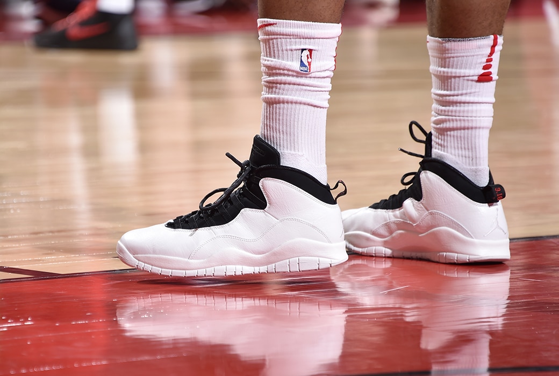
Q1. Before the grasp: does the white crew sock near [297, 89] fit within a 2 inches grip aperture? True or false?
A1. False

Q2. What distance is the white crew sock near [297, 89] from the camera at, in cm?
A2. The camera is 170.9 centimetres from the white crew sock near [297, 89].

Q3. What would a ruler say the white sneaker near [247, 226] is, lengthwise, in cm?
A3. Probably 31.7 centimetres.

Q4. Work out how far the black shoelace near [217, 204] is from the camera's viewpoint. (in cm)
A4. Around 175.0 centimetres.

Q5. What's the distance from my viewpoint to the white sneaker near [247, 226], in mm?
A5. The depth is 1732 millimetres.

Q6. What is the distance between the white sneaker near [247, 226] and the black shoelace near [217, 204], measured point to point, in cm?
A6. It's about 5.6 centimetres.

